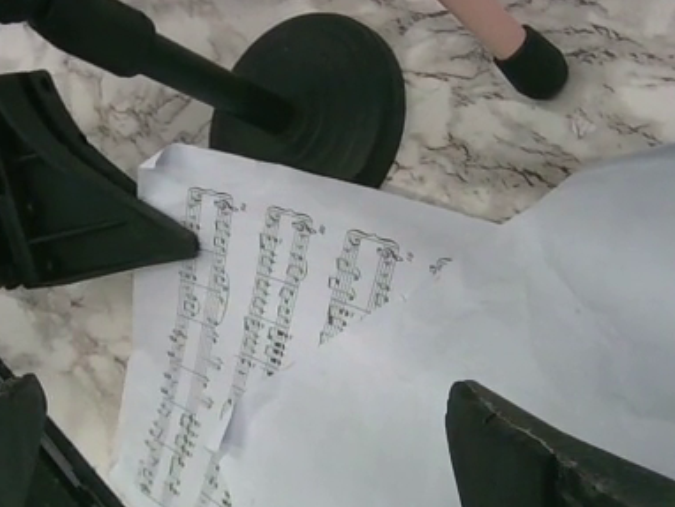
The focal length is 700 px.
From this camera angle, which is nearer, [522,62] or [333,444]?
[522,62]

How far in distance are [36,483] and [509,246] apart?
345mm

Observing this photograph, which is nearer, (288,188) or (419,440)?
(419,440)

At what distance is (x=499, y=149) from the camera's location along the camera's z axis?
11.39 inches

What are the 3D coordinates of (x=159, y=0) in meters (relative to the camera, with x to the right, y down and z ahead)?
(-0.111, -0.157, 0.433)

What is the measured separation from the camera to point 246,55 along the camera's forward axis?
35.7 centimetres

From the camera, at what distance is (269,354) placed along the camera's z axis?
335mm

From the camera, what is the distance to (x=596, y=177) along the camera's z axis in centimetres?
24.9

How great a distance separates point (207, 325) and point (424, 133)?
14.5 centimetres

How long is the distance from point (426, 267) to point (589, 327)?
0.074 m

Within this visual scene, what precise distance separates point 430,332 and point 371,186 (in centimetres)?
7.2

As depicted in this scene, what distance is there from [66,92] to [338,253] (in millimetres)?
274

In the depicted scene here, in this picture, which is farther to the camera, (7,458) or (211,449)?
(211,449)

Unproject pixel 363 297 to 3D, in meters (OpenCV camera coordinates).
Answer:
(0.011, 0.020, 0.311)

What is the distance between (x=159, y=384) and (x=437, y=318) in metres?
0.172

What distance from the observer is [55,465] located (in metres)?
0.423

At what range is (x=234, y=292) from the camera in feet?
1.121

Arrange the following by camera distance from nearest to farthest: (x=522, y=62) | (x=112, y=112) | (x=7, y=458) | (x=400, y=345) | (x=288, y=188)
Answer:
(x=7, y=458), (x=522, y=62), (x=400, y=345), (x=288, y=188), (x=112, y=112)

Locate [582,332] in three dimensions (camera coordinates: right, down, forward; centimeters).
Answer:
(8.4, 2.8, 24.7)

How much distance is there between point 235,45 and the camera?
1.271ft

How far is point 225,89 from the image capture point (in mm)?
290

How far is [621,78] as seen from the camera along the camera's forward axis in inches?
10.51

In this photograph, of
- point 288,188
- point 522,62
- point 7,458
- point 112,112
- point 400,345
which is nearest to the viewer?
point 7,458
